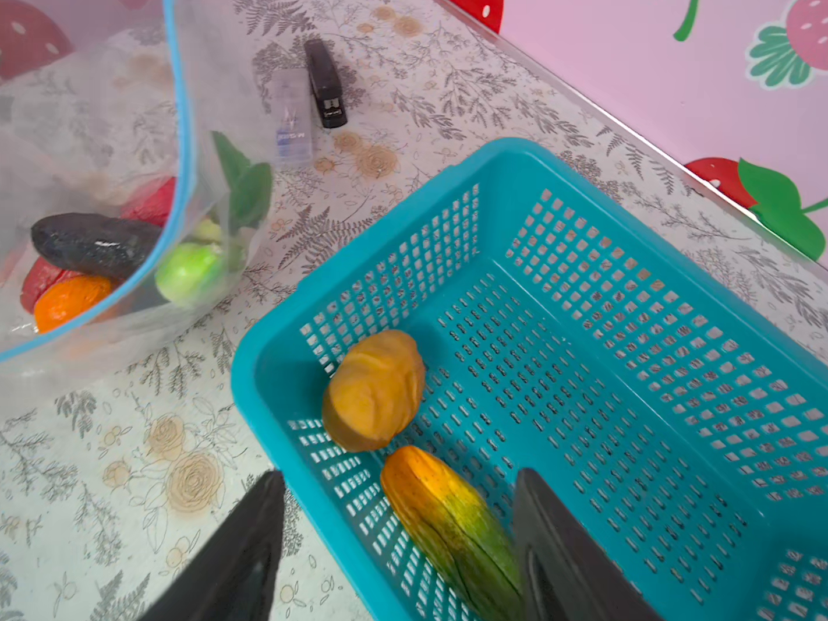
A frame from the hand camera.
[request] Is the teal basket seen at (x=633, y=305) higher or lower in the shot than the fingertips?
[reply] Higher
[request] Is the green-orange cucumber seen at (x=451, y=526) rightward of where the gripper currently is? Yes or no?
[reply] Yes
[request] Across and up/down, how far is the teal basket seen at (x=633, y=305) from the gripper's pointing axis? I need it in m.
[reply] Right by 0.180 metres and down by 0.068 metres
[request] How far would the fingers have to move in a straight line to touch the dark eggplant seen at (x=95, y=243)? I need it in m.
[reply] 0.270 metres
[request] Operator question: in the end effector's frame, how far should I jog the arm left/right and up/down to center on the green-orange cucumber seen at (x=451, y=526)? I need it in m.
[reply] Right by 0.034 metres and down by 0.151 metres
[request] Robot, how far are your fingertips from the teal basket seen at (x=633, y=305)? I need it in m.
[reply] 0.271 metres
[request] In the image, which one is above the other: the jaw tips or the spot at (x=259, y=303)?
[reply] The spot at (x=259, y=303)
